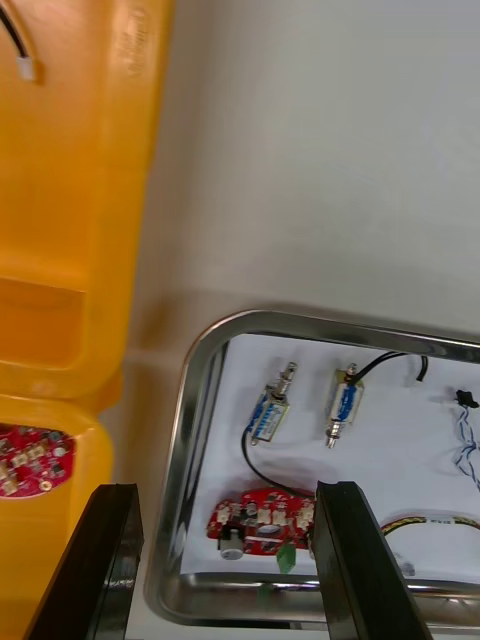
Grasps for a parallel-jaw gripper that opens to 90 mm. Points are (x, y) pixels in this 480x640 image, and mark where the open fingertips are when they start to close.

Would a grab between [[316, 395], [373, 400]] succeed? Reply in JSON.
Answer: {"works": true}

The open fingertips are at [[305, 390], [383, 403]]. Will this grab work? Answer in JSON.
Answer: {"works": true}

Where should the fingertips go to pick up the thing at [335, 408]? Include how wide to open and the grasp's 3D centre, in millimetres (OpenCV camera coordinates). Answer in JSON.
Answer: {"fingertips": [[317, 402], [372, 400]], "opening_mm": 36, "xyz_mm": [72, 57, 248]}

